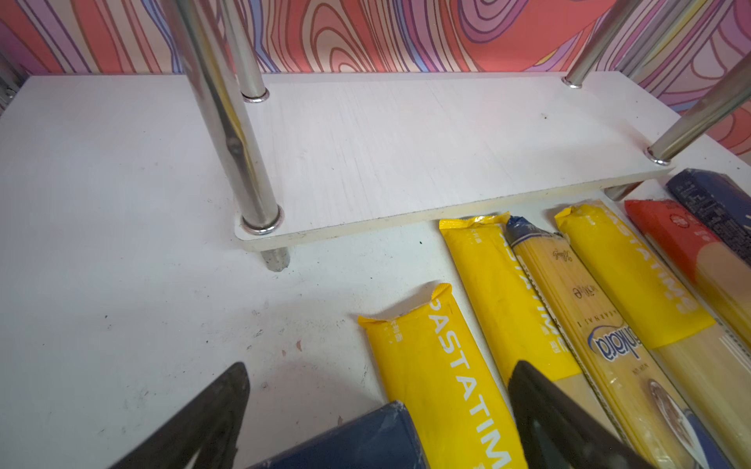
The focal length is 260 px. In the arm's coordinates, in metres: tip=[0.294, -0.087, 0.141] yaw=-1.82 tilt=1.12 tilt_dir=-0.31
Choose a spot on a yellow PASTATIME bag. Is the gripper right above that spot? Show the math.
Yellow PASTATIME bag: pixel (436, 376)
Where the gripper would land: (351, 414)
Error right in the image: about 0.060 m
Error up in the image: about 0.020 m
Image right, in the arm's axes = (cos(yaw), sin(yaw)) = (cos(-1.82), sin(-1.82)) = (-0.247, -0.969)
Image up, in the arm's axes = (-sin(yaw), cos(yaw)) = (0.969, -0.247)
Move = error right * image right + error up * image up = 0.060 * (-0.247, -0.969) + 0.020 * (0.969, -0.247) = (0.005, -0.063) m
New position = tip + move = (0.294, -0.087) + (0.005, -0.063) = (0.299, -0.150) m
Length of the move = sqrt(0.005^2 + (-0.063)^2) = 0.063 m
Lined up (within 0.02 m)? 0.063 >= 0.02, so no
